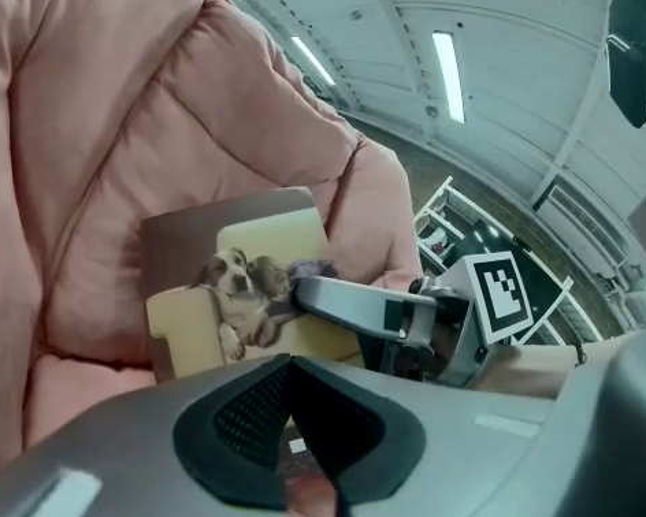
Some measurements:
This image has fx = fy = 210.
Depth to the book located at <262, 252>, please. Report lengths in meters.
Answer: 0.153 m, roughly.
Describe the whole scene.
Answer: A grey gripper with black jaws is in the foreground, facing puffy pink fabric and a flat item printed with a picture of a dog. To the right is another grey device bearing a black-and-white square marker, with part of an arm beside it. Behind them is a room with a pale ceiling, bright strip lights and white frames.
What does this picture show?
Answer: A close-up view from a gripper shows a flat item with a dog picture on it, resting against pink padded fabric in a large indoor space.
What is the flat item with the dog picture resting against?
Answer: It is resting against the pink padded fabric.
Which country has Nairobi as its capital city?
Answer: Nairobi is the capital of Kenya.
